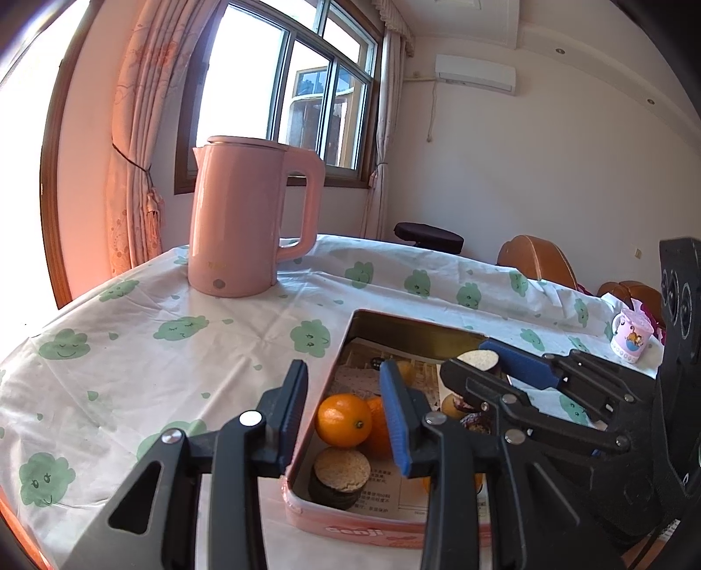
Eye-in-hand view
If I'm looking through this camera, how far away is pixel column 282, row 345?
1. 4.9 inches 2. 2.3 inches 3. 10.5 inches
3
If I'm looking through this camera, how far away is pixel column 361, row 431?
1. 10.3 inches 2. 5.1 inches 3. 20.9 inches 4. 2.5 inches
2
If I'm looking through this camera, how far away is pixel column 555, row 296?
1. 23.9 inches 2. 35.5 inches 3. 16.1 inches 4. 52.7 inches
3
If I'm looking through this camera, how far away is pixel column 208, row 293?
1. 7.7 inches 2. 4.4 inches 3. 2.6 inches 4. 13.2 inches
4
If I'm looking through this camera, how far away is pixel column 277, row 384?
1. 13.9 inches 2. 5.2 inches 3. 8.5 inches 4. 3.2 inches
3
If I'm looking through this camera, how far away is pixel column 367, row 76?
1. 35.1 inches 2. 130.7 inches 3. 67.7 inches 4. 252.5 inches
3
